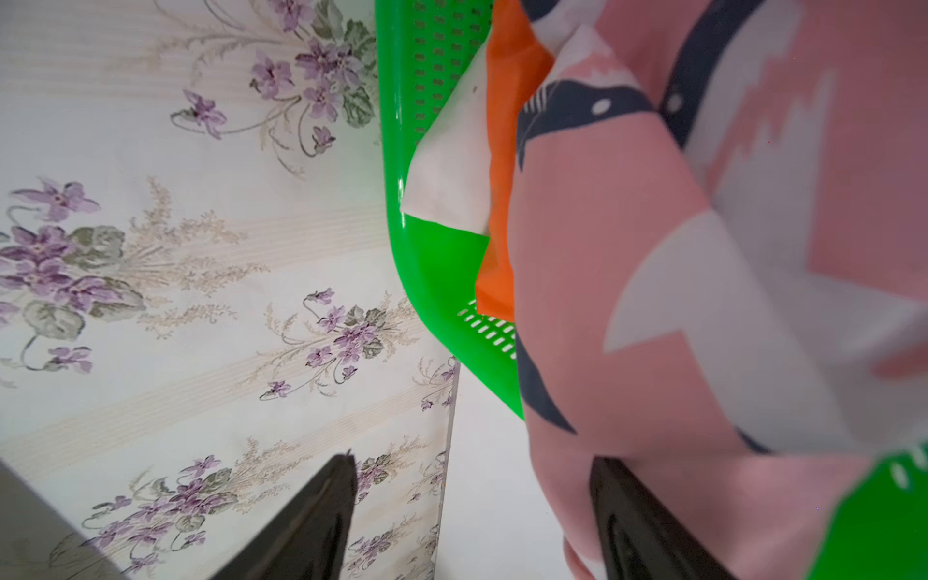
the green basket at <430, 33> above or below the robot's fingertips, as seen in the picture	above
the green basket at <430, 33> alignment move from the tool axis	2.1 cm left and 12.6 cm up
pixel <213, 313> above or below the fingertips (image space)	above
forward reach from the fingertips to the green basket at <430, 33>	16.0 cm
